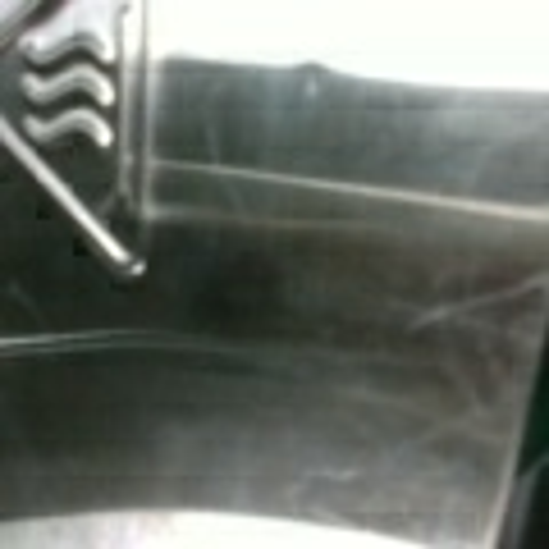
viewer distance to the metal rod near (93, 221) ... 7.2cm
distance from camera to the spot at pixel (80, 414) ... 7.9cm
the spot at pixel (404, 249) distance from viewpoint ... 5.6cm
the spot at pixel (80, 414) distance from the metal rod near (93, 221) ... 2.2cm
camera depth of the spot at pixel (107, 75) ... 6.8cm
